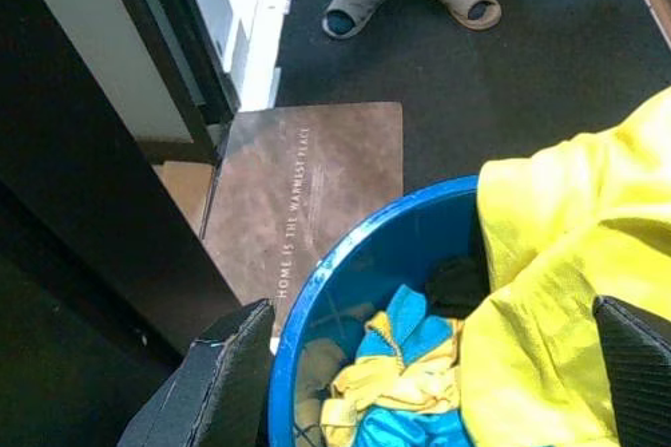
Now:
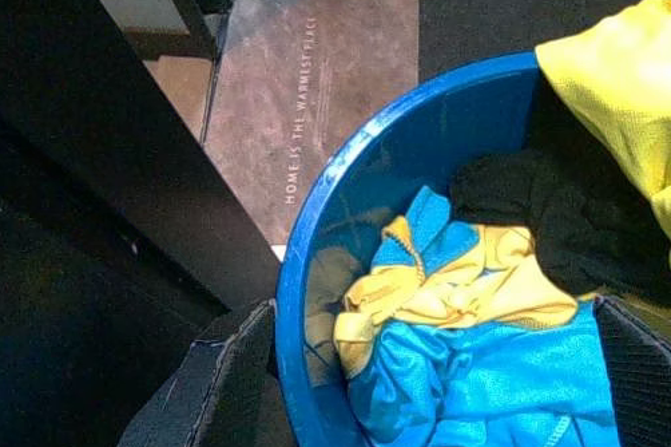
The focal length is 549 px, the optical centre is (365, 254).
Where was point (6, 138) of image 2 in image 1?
[56, 249]
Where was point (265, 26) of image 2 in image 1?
[263, 135]
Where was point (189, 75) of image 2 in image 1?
[191, 178]
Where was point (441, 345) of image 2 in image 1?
[419, 430]
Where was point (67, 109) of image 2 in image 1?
[103, 223]
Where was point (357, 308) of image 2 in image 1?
[342, 395]
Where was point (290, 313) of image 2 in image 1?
[281, 398]
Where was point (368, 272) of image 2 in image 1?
[352, 362]
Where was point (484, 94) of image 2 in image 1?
[451, 207]
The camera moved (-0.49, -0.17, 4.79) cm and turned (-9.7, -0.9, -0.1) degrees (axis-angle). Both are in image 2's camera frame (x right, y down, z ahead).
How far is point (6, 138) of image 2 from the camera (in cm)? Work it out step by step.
Match in image 1: (56, 249)
Lens distortion: small
With the camera's turn undone = (56, 249) rotated by (9.7, 0.9, 0.1) degrees = (63, 155)
Parallax in x = 63 - 6 = 57 px
Pixels from centre = 63 - 365 = -302 px
Depth = (focal length * move right - pixels from centre * move ahead) / parallax = (549 * (-0.49) - (-302) * 4.79) / 57 = (-269.01 - (-1446.58)) / 57 = 1177.57 / 57 = 20.7 cm
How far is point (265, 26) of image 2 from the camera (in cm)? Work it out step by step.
Match in image 1: (263, 135)
Lens distortion: small
With the camera's turn undone = (263, 135) rotated by (9.7, 0.9, 0.1) degrees = (267, 33)
Parallax in y = 33 - 26 = 7 px, too small to triangulate
Estimated depth ≈ 104.1 cm
